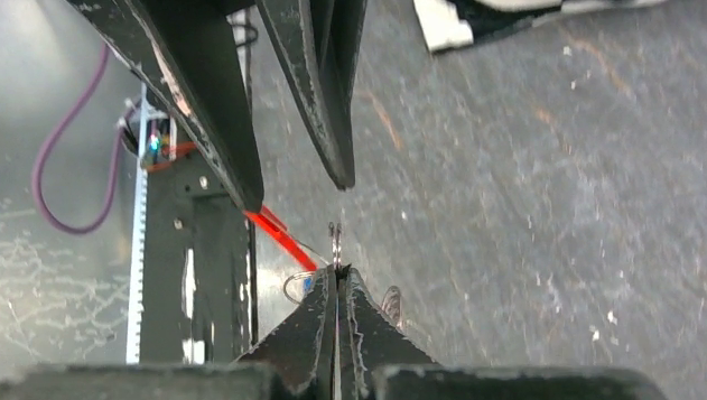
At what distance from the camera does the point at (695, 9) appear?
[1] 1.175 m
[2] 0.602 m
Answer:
[2]
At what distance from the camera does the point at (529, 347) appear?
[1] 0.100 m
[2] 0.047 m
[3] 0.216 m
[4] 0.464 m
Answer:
[4]
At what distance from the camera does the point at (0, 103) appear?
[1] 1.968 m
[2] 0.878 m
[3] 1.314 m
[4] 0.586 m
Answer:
[4]
